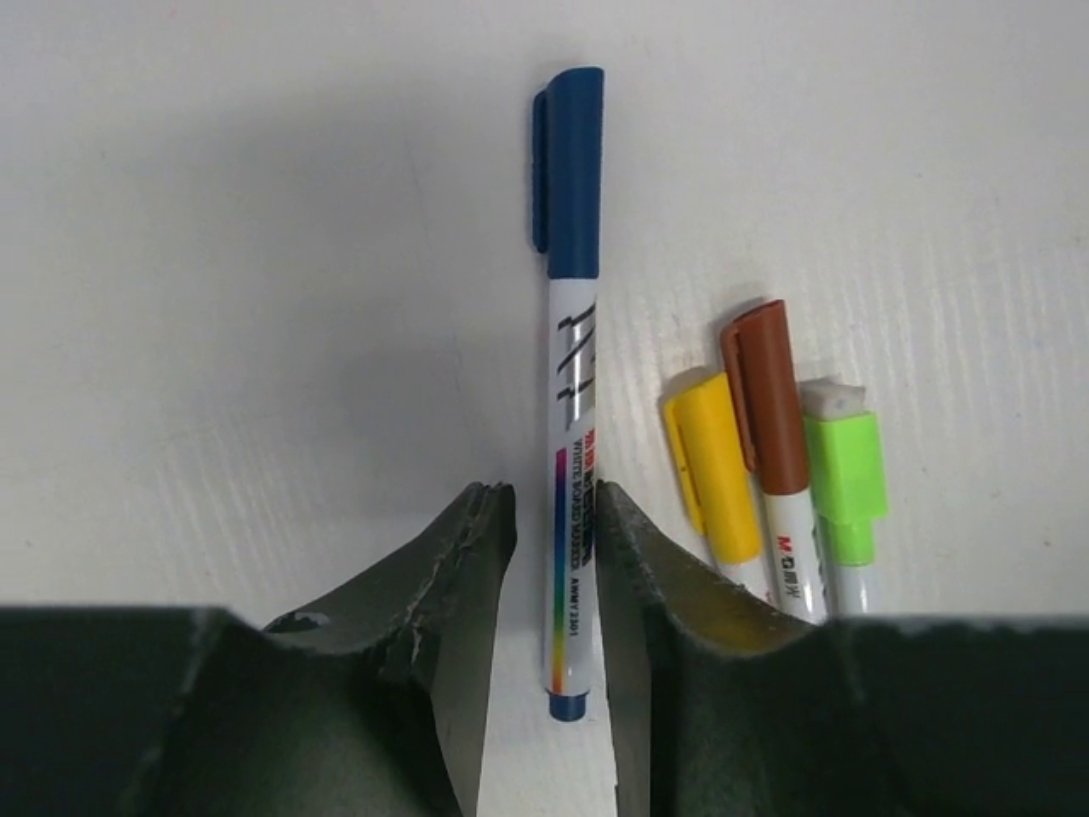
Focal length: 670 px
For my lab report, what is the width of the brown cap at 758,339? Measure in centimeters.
1.3

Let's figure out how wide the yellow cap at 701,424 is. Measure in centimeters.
1.4

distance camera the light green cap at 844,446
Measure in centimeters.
14.0

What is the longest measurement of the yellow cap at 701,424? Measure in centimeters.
3.9

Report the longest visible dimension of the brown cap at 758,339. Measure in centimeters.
4.0

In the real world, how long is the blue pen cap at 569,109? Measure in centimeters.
4.0

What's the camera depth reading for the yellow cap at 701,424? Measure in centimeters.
14.0

